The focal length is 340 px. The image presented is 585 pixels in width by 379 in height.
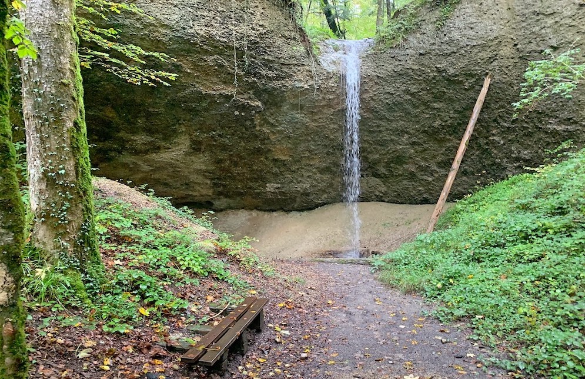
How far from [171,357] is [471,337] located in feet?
10.8

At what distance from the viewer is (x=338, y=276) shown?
769 centimetres

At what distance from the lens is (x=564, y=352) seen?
3162mm

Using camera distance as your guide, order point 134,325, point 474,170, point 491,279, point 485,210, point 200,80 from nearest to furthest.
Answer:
1. point 134,325
2. point 491,279
3. point 485,210
4. point 200,80
5. point 474,170

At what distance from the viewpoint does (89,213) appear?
12.2 ft

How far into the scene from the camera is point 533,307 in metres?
4.07

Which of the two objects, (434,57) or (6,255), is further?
(434,57)

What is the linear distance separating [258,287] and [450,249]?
409cm

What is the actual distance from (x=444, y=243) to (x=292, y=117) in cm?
655

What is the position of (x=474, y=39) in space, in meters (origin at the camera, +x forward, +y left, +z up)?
(10.93, -5.90, 4.86)

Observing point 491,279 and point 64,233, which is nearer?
point 64,233

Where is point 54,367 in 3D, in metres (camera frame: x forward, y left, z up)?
(2.50, 1.76, -1.32)

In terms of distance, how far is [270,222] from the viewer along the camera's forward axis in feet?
42.5

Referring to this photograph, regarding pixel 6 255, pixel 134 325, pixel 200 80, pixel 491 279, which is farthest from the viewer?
pixel 200 80

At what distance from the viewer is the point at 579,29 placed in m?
10.2

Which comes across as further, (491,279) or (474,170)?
(474,170)

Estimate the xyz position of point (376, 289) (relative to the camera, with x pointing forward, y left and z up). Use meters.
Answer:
(6.45, -1.61, -1.90)

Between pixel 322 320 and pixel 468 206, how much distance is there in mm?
7814

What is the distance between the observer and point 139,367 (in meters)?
2.83

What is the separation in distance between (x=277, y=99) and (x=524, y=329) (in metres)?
9.26

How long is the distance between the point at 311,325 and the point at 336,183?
344 inches

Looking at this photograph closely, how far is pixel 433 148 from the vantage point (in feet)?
39.9

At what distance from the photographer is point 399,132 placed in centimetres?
1212
